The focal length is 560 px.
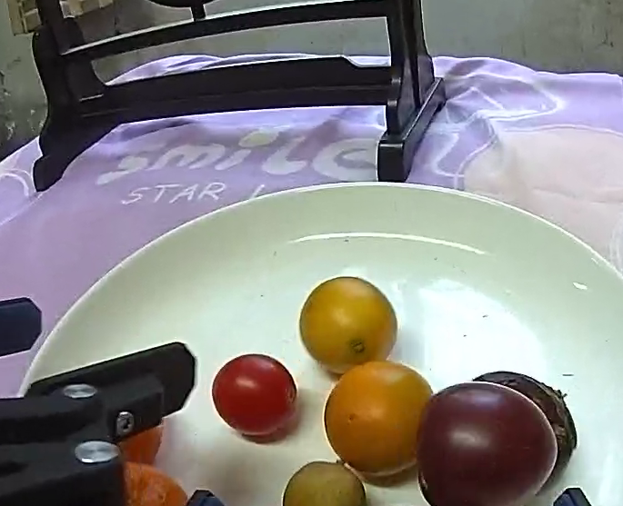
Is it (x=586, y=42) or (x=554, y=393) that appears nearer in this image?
(x=554, y=393)

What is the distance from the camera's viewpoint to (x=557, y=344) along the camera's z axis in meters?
0.211

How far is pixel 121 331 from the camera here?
9.88 inches

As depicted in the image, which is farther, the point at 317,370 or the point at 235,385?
the point at 317,370

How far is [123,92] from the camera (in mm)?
503

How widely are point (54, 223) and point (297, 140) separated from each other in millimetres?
197

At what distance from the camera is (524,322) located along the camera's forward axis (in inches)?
8.92

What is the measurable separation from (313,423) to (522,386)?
0.263ft

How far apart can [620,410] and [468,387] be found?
77 millimetres

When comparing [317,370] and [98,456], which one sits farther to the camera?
[317,370]

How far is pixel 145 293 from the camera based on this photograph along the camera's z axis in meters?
0.264

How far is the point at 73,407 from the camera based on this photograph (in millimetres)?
96

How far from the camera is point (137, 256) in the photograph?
0.883 ft

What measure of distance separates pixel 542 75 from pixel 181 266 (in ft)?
1.183

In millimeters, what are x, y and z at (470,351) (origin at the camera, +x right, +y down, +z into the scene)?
(65, 40, 222)

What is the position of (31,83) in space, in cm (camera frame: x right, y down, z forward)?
(-77.6, -49.3, 136.7)

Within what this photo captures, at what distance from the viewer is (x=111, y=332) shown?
9.73 inches
